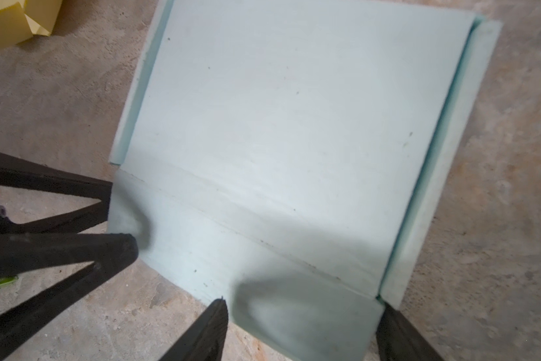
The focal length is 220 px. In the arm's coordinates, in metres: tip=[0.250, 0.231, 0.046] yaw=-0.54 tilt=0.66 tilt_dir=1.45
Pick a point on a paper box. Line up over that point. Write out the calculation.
Paper box: pixel (31, 15)
Going straight down, the gripper lands at: (293, 312)
Gap right in the image: about -0.213 m
Gap up in the image: about 0.186 m
Image right, in the arm's axes = (cos(yaw), sin(yaw)) = (cos(-0.54), sin(-0.54)) = (0.858, -0.514)
Image up, in the arm's axes = (-sin(yaw), cos(yaw)) = (0.514, 0.858)
Move = gap right * image right + gap up * image up = -0.213 * (0.858, -0.514) + 0.186 * (0.514, 0.858) = (-0.087, 0.269) m
Target = tip + move = (0.250, 0.231) + (-0.087, 0.269) = (0.163, 0.500) m
Length of the move = sqrt((-0.087)^2 + 0.269^2) = 0.283 m
Lined up already (within 0.02 m)? 0.283 >= 0.02, so no
